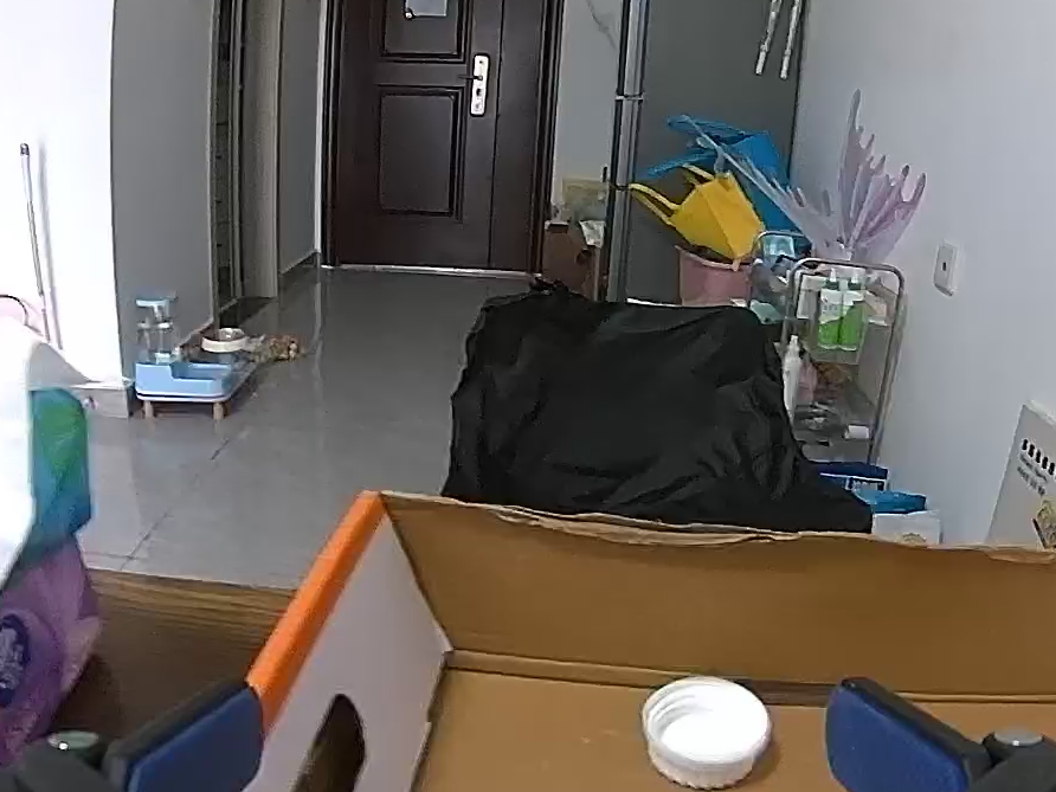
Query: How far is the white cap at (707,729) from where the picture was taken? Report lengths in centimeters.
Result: In camera coordinates, the white cap at (707,729) has a depth of 28.1 cm.
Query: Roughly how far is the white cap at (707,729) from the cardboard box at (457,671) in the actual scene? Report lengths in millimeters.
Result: The real-world distance between the white cap at (707,729) and the cardboard box at (457,671) is approximately 98 mm.
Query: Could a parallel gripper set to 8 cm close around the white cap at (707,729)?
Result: yes
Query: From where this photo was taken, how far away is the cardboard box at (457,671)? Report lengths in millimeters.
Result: The cardboard box at (457,671) has a depth from the camera of 327 mm.
